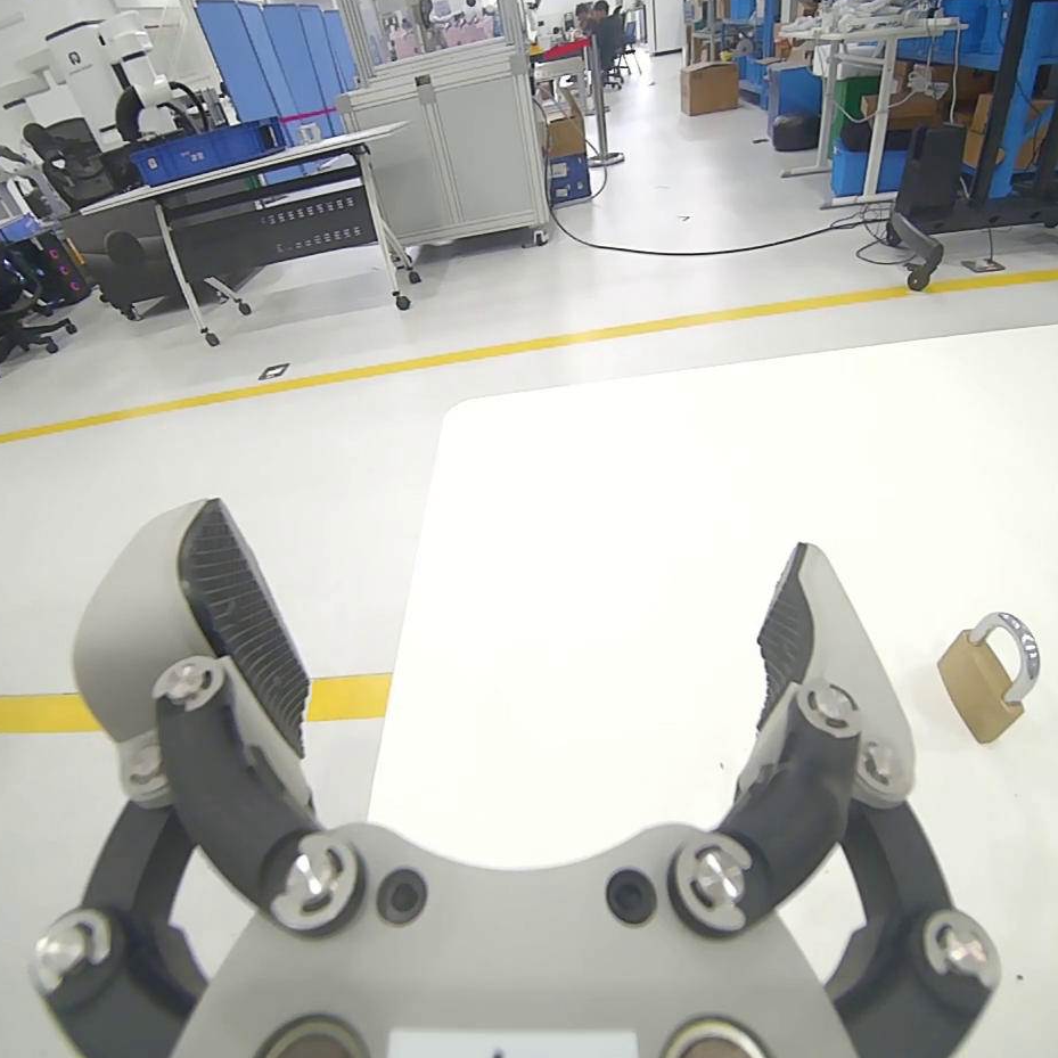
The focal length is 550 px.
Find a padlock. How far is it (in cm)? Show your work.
Location: (985, 681)
Endpoints: (967, 630), (1021, 714)
Apparent size = sqrt((1021 - 967)^2 + (714 - 630)^2) = 100 px
Physical size ≈ 4.3 cm
Distance = focal length * physical size / apparent size = 550 * 4.3 / 100 = 23.6 cm
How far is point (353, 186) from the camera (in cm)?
255.2
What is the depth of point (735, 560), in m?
0.35
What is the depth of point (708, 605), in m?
0.33
